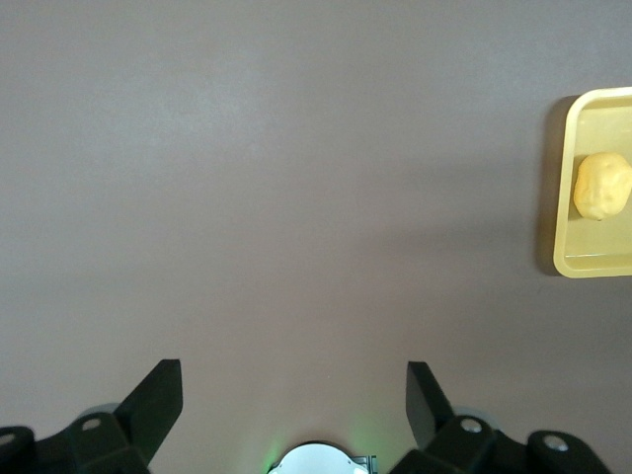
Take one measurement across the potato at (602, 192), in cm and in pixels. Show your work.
Real size ≈ 9.0 cm
Edges: (602, 152), (602, 219)
Apparent size = 219 - 152 = 67 px
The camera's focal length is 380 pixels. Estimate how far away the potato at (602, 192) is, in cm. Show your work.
Depth = focal length × real size / apparent size = 380 × 9.0 / 67 = 51.0 cm
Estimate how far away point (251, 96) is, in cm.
53.9
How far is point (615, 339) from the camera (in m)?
0.605
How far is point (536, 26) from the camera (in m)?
0.497
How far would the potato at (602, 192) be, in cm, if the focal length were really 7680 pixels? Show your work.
Depth = focal length × real size / apparent size = 7680 × 9.0 / 67 = 1031.6 cm
